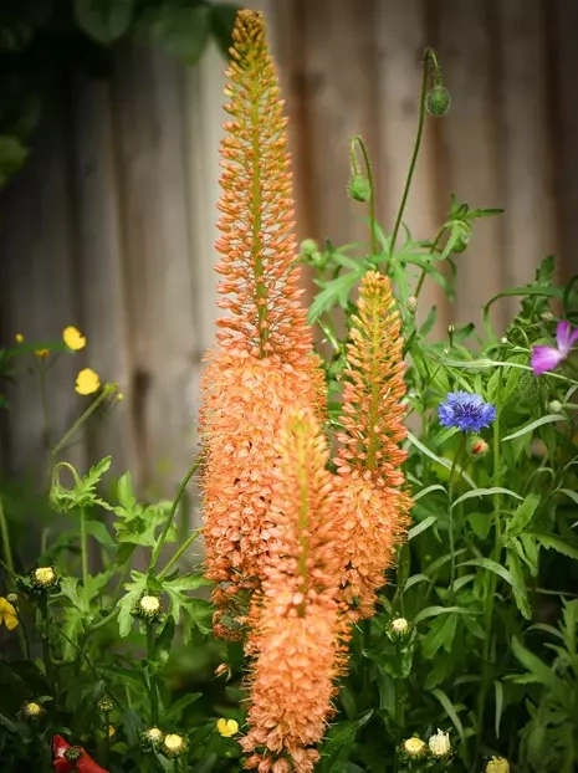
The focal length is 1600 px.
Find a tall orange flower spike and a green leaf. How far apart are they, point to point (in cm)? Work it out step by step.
Tall orange flower spike: at (250, 328), depth ≈ 109.2 cm
Green leaf: at (485, 493), depth ≈ 116.5 cm
Difference in the image plane ≈ 20.6 cm
Depth difference = 116.5 - 109.2 = 7.3 cm
Total distance = √(difference in the image plane² + depth difference²) = √(20.6² + 7.3²) = 21.9 cm
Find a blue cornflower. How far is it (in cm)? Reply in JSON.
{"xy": [466, 411], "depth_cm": 114.1}
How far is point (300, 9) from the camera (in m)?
1.418
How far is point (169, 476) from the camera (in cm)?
148.6
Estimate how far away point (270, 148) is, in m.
1.030
